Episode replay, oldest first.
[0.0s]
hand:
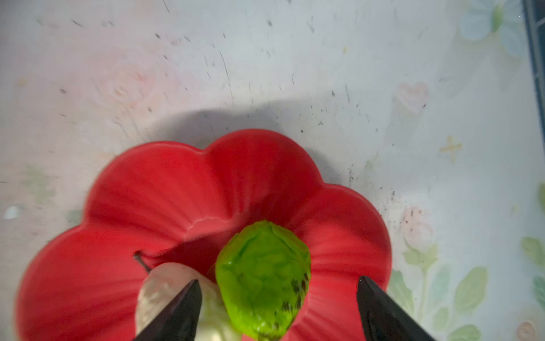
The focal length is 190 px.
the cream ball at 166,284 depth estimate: 14.0cm.
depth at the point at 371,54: 20.4cm.
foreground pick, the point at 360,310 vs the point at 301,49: The point at 360,310.
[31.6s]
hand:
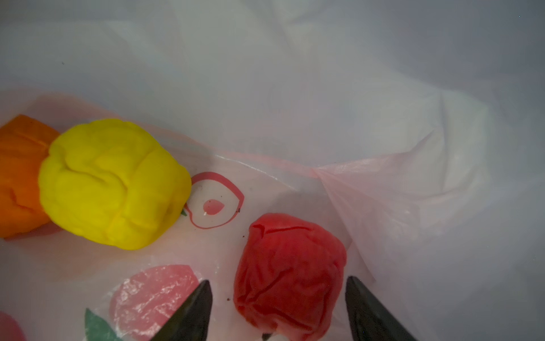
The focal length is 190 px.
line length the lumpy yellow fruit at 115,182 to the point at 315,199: 14.8cm.
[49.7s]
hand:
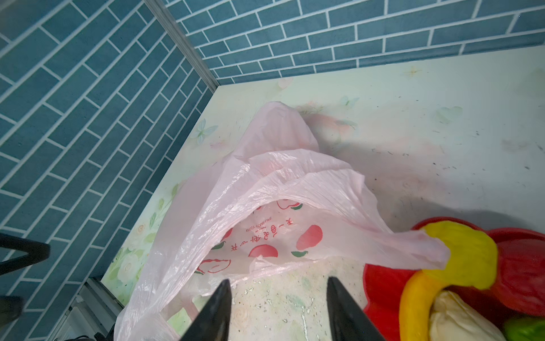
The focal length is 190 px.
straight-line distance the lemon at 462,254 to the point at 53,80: 80.7cm.
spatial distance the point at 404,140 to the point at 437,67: 19.5cm.
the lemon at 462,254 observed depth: 19.8cm.
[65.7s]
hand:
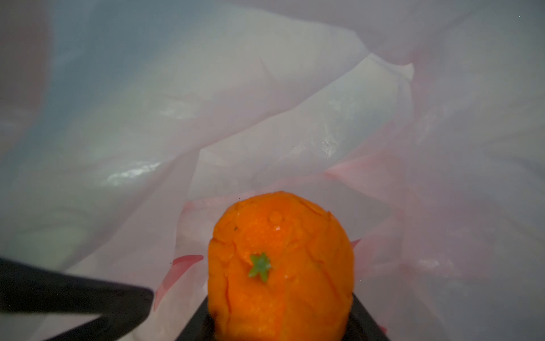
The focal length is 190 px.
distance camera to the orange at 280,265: 6.0cm.
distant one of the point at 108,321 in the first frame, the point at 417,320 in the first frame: The point at 417,320 in the first frame.
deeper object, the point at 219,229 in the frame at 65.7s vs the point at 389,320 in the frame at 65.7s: The point at 389,320 in the frame at 65.7s.
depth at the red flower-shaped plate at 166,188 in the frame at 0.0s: 15.7cm.
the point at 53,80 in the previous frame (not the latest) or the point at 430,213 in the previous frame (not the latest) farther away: The point at 53,80 in the previous frame (not the latest).
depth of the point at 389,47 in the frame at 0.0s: 20.6cm.
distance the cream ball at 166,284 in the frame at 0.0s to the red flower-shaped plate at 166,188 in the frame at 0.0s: 6.7cm.
